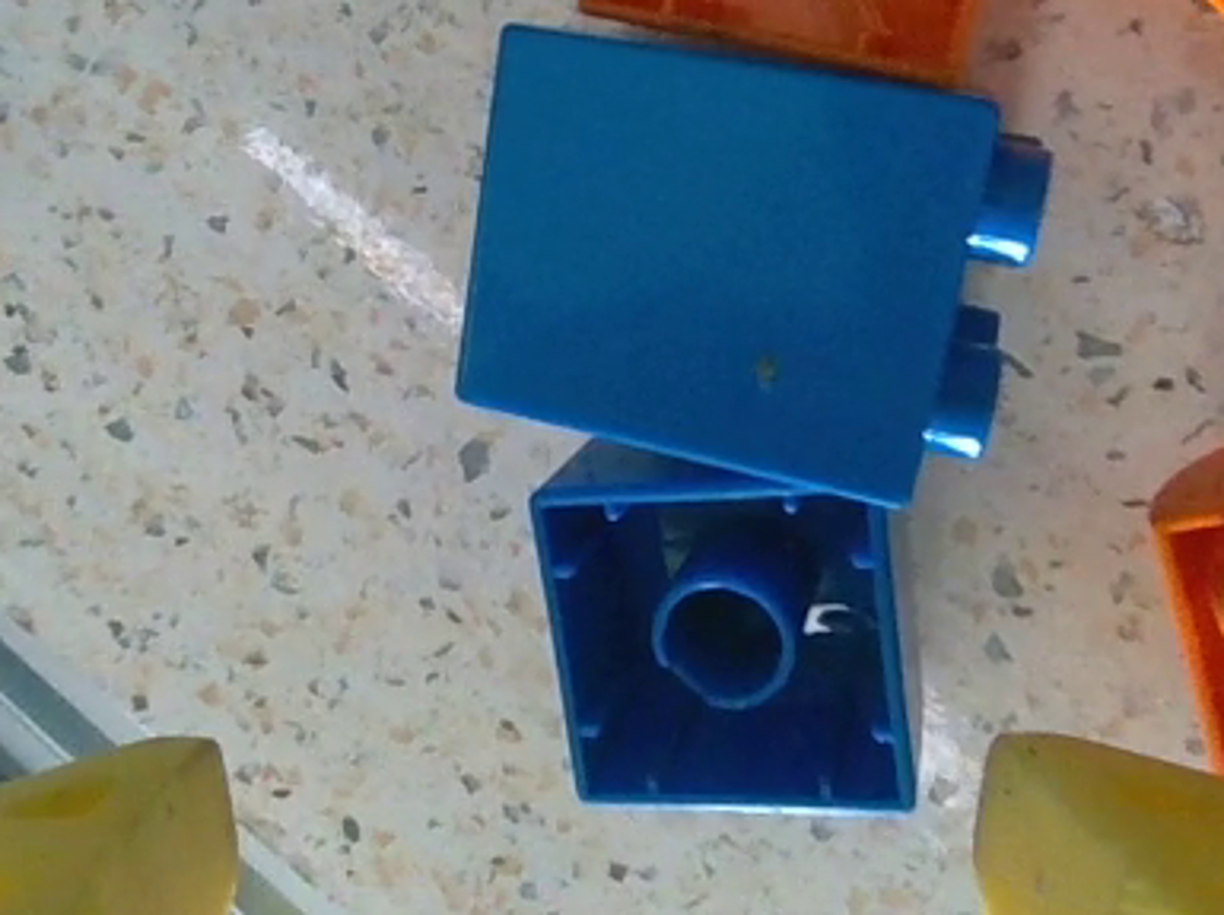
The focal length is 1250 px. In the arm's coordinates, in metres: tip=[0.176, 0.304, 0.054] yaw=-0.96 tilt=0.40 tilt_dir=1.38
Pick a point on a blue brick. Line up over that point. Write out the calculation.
Blue brick: at (723, 246)
Spot straight below the gripper: (674, 666)
Error right in the image: about 0.007 m
Error up in the image: about 0.040 m
Image right, in the arm's axes = (cos(yaw), sin(yaw)) = (cos(-0.96), sin(-0.96)) = (0.574, -0.819)
Image up, in the arm's axes = (-sin(yaw), cos(yaw)) = (0.819, 0.574)
Move = error right * image right + error up * image up = 0.007 * (0.574, -0.819) + 0.040 * (0.819, 0.574) = (0.037, 0.017) m
New position = tip + move = (0.176, 0.304) + (0.037, 0.017) = (0.213, 0.321) m
Distance to move = sqrt(0.037^2 + 0.017^2) = 0.041 m
Already lined up (within 0.02 m)? 0.041 >= 0.02, so no
